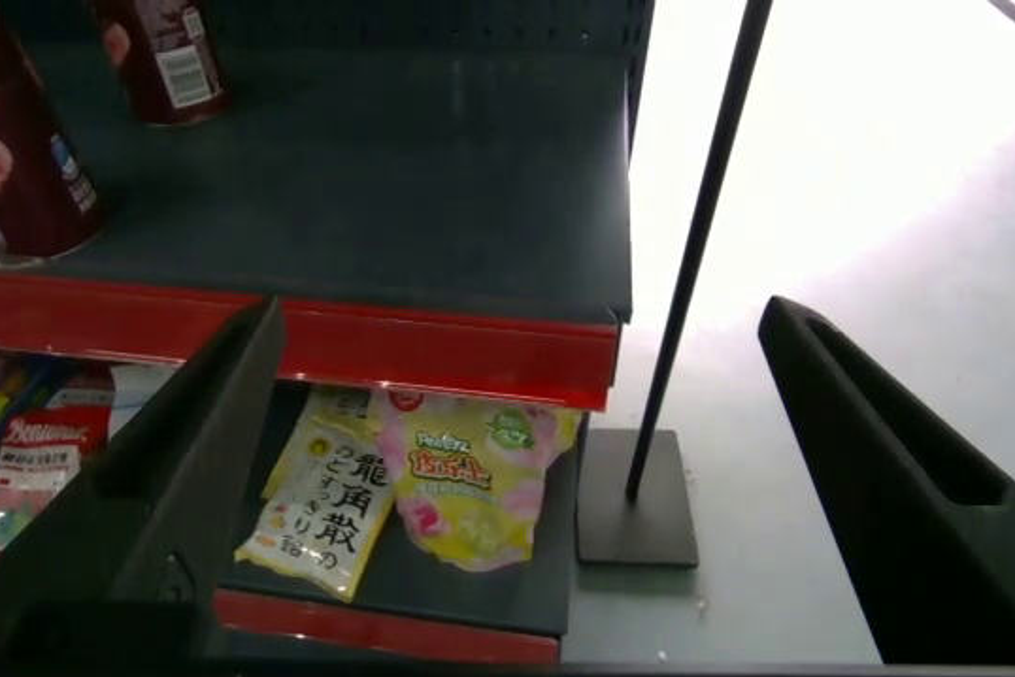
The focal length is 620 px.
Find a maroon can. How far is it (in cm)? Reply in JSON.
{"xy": [153, 29], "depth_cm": 36.8}
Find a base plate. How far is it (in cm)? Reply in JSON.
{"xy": [638, 534], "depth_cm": 115.2}
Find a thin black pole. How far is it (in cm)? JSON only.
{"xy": [734, 83], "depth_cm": 64.3}
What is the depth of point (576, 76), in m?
0.446
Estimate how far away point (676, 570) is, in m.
1.151
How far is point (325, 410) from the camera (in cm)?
71.7
